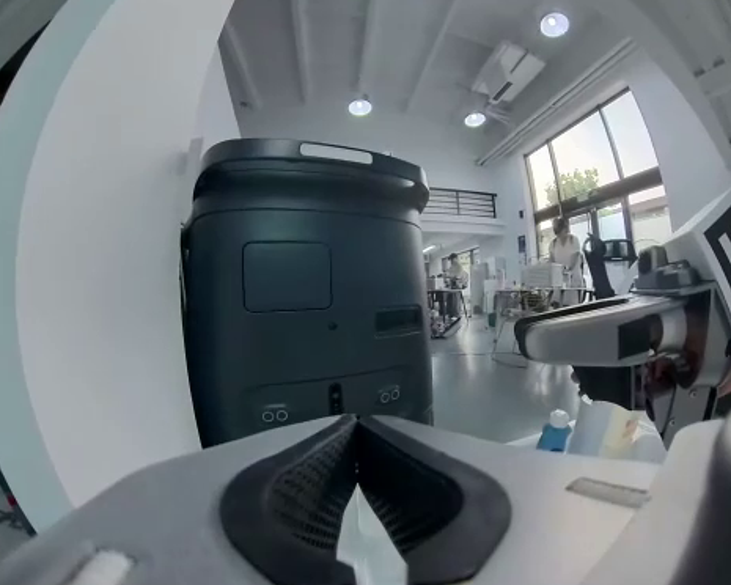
sensor-to-spot at pixel (406, 291) distance - 0.51 metres
distance from camera to the spot at pixel (547, 378) - 1.79 metres
distance from the spot at pixel (547, 378) to the spot at pixel (241, 249) - 2.48 metres
the spot at pixel (241, 249) range from camera - 0.38 metres
nearer of the spot at pixel (323, 131) and the spot at pixel (436, 214) - the spot at pixel (323, 131)
